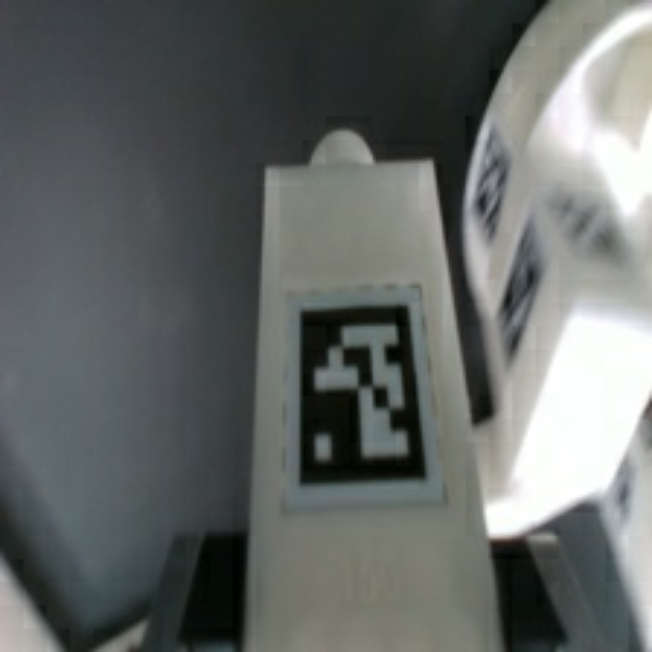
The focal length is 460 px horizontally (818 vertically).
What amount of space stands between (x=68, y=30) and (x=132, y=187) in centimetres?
3.9

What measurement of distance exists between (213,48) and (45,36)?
61 mm

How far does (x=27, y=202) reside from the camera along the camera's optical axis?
0.616ft

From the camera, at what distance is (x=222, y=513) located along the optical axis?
0.26m

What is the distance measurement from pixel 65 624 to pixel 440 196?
250mm

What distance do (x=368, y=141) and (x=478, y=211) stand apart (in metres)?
0.05

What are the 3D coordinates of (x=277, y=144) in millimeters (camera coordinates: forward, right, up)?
(192, -22, 42)

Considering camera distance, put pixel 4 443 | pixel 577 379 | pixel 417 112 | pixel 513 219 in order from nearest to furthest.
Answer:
pixel 577 379
pixel 513 219
pixel 417 112
pixel 4 443

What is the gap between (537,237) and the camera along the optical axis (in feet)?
0.48

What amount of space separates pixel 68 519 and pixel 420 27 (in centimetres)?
22.2

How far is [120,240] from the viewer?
198mm

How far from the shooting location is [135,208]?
19.4 centimetres

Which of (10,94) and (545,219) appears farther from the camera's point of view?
(10,94)

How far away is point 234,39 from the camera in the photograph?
0.18 metres

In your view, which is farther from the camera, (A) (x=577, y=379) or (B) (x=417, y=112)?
(B) (x=417, y=112)

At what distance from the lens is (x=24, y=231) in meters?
0.19

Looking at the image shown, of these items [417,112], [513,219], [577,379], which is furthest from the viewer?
[417,112]

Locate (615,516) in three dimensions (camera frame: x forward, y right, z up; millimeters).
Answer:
(182, 112, -43)

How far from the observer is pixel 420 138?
19.9 cm

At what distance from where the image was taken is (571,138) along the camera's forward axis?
196 mm

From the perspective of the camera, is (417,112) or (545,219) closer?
(545,219)

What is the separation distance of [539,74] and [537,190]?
0.113 ft

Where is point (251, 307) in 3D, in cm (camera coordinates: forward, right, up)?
(21.6, -3.7, 0.4)
